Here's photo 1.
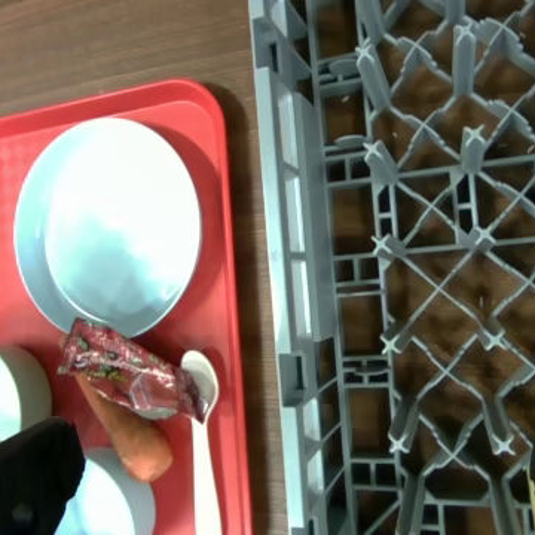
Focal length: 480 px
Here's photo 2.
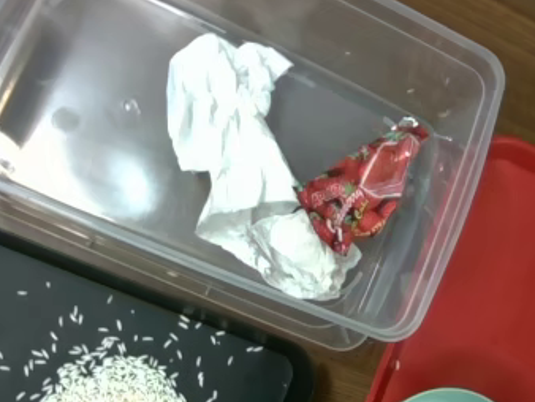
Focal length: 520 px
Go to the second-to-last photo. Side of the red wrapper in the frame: left.
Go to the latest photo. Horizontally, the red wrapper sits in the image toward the right.
